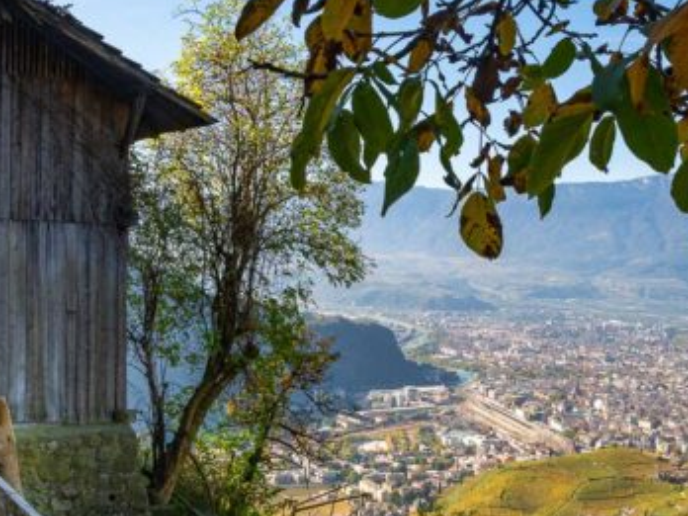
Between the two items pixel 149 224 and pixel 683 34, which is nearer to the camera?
pixel 683 34

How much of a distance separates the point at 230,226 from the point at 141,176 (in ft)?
5.51

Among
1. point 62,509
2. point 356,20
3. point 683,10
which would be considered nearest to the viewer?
point 683,10

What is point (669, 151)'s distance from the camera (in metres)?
1.24

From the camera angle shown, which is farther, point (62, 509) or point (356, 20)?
point (62, 509)

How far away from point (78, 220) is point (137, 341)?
3934mm

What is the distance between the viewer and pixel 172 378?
54.7 feet

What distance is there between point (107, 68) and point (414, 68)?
1000 cm

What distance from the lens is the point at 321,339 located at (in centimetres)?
1796

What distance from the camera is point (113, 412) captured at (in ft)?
38.8

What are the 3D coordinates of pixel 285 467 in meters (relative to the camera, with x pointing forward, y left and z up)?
(19.56, 1.31, -4.70)

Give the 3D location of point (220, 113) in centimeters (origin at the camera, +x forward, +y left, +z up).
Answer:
(1512, 210, 242)

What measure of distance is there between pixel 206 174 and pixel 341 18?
1384 cm

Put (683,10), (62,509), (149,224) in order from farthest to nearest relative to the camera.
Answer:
(149,224) > (62,509) > (683,10)

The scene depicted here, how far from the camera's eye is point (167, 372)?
15.3m

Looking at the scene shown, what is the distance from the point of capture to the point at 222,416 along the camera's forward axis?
18.7 m

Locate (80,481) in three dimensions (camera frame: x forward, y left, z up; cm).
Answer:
(1138, 349, -295)

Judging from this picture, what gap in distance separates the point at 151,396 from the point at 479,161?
13416 millimetres

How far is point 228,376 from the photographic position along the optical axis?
14925 mm

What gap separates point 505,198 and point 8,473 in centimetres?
575

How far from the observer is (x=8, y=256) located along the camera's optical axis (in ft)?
36.5

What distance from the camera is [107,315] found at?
462 inches
